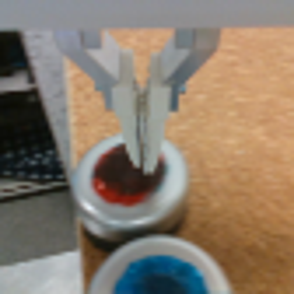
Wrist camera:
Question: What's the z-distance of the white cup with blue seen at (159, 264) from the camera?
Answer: 167 mm

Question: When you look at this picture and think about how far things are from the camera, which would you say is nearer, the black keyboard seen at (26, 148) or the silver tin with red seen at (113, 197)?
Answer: the silver tin with red

